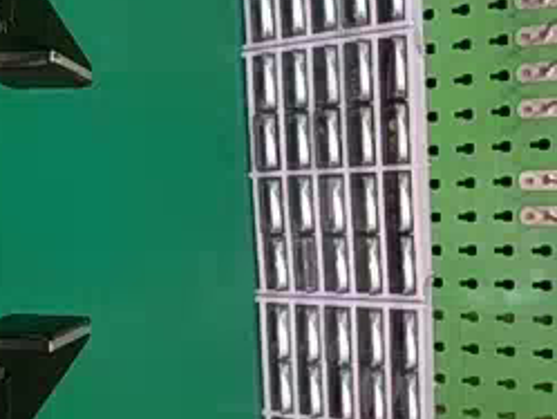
Input: what is distance of the point at (321, 205) to the camera
(in centimetres) Digits only.
Output: 62.2
Input: what is distance of the point at (329, 317) to the camera
(in centimetres) Digits only.
Output: 63.5
Input: what is distance of the point at (307, 274) to the camera
(in centimetres) Digits only.
Output: 64.4
Input: what is distance of the point at (312, 209) to the camera
(in centimetres) Digits only.
Output: 62.8
